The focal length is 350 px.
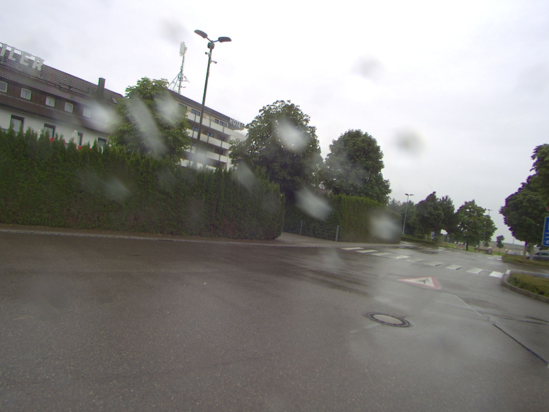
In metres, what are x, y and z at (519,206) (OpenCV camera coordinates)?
(19.40, 0.04, 28.50)

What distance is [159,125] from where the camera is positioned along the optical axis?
49.1 ft

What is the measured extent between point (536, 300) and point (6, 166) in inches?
623

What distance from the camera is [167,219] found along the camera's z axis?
13.5 m

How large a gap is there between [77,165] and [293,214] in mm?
14566

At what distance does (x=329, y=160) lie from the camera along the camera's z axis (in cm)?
3836

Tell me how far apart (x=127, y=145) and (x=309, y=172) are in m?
11.3

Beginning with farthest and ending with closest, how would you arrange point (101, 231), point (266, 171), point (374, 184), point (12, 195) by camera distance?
point (374, 184) → point (266, 171) → point (101, 231) → point (12, 195)

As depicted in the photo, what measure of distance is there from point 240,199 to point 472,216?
6809 cm

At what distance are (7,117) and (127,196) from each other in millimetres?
24408

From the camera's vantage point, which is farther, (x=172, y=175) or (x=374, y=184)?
(x=374, y=184)

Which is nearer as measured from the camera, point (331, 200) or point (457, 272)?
point (457, 272)

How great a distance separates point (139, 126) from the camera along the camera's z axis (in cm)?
1461

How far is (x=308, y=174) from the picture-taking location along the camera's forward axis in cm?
2245

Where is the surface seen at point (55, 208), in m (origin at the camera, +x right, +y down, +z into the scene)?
(-7.27, 0.07, 11.18)

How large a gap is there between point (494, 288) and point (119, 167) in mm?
13082

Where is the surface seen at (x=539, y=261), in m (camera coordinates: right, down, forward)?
(20.24, 4.15, 27.43)

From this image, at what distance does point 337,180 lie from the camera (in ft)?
122

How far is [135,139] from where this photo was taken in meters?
15.1

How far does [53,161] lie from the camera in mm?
11075

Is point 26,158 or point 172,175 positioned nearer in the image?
point 26,158

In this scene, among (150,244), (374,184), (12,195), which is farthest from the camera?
(374,184)

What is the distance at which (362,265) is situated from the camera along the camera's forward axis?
12.6m
